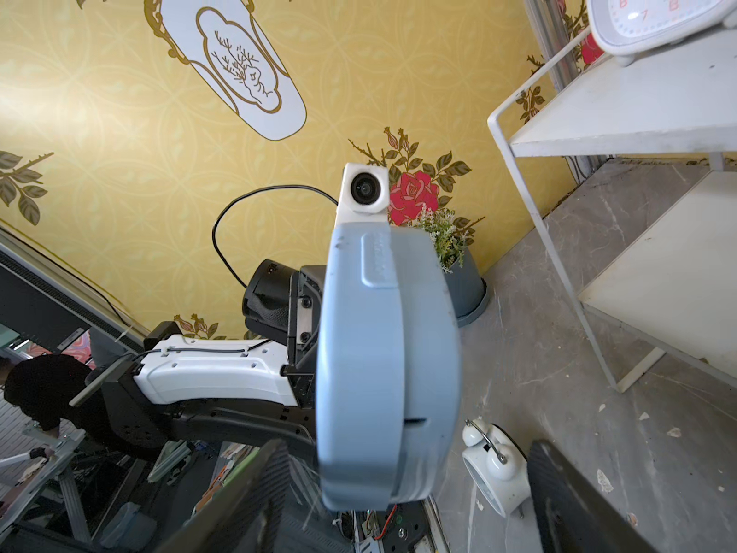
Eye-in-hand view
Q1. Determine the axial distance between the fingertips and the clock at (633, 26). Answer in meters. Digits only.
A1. 0.183

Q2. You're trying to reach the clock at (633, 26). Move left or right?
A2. right

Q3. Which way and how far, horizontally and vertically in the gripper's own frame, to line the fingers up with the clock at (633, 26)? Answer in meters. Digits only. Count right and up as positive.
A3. 0.145, 0.134

